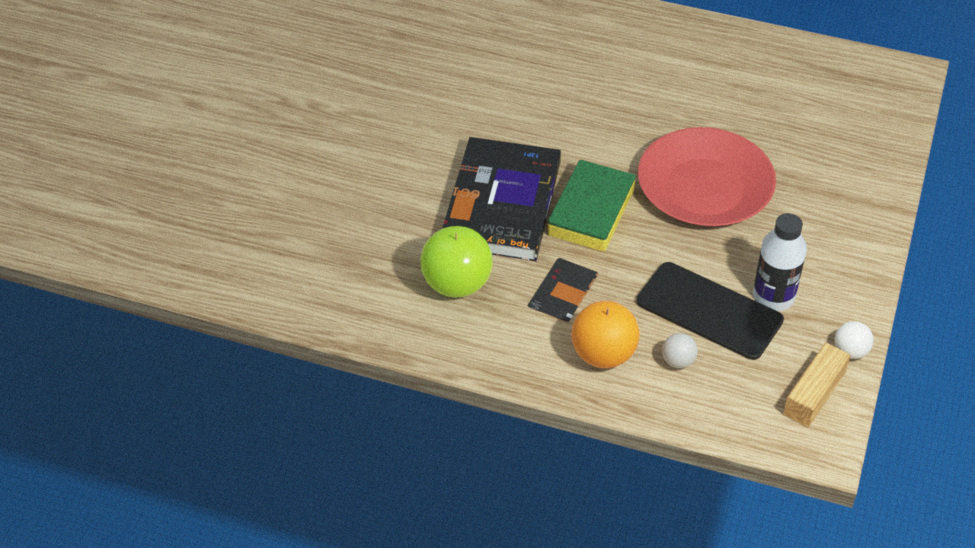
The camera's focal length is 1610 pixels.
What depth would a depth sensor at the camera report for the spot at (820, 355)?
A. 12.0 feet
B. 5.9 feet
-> B
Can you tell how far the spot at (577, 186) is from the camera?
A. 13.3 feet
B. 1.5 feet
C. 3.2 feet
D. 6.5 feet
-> D
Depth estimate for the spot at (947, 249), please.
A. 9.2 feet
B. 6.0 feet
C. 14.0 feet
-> A
